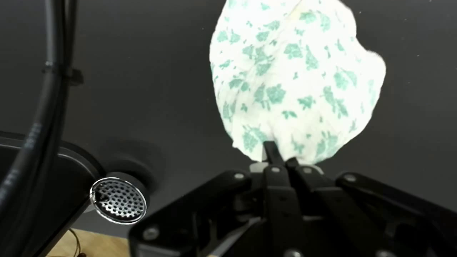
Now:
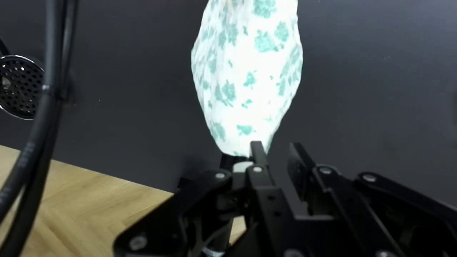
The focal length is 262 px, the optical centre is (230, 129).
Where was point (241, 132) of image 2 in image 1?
moved
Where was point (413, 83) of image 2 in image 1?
out of view
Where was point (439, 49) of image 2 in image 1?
out of view
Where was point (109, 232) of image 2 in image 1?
hidden
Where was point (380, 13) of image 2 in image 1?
out of view
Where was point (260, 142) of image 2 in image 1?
moved
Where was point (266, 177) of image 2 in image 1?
on the gripper
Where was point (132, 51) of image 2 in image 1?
[208, 153]
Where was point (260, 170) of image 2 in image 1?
on the gripper
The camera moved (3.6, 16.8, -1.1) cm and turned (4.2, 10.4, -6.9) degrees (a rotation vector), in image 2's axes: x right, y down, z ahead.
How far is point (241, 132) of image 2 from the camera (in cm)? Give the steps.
In image 1: it moved, so can't triangulate
Depth by eye ~ 16.8 cm
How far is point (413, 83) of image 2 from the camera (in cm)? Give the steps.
In image 1: out of view, so can't triangulate
Depth by eye ~ 41.2 cm
